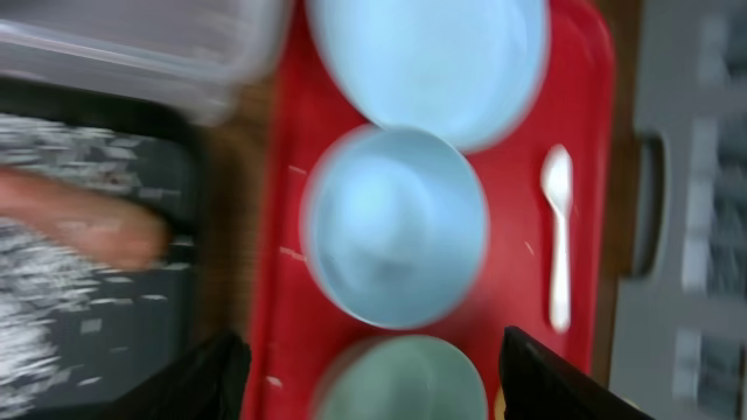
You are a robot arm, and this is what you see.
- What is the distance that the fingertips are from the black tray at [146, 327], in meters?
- 0.174m.
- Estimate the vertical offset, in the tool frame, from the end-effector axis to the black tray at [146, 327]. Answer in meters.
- Down: 0.079m.
